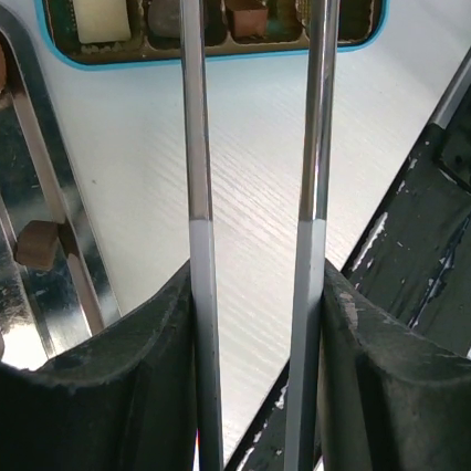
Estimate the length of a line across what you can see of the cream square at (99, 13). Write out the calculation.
Real size ≈ 2.7 cm
Opposite edges: (75, 17), (126, 10)
Size in pixels = sqrt((126 - 75)^2 + (17 - 10)^2) = 51 px
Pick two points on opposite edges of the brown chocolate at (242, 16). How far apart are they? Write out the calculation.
Real size ≈ 2.2 cm
Opposite edges: (228, 18), (267, 15)
Size in pixels = sqrt((267 - 228)^2 + (18 - 15)^2) = 39 px
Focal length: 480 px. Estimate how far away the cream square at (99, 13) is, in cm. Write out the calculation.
Depth = focal length * real size / size in pixels = 480 * 2.7 / 51 = 25.4 cm
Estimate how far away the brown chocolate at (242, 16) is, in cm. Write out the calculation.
Depth = focal length * real size / size in pixels = 480 * 2.2 / 39 = 27.1 cm
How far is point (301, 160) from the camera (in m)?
0.322
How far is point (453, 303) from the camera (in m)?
0.345
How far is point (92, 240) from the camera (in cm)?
26.5
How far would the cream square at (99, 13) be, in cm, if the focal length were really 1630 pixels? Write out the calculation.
Depth = focal length * real size / size in pixels = 1630 * 2.7 / 51 = 86.3 cm
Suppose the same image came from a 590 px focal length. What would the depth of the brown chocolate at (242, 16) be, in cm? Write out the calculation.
Depth = focal length * real size / size in pixels = 590 * 2.2 / 39 = 33.3 cm
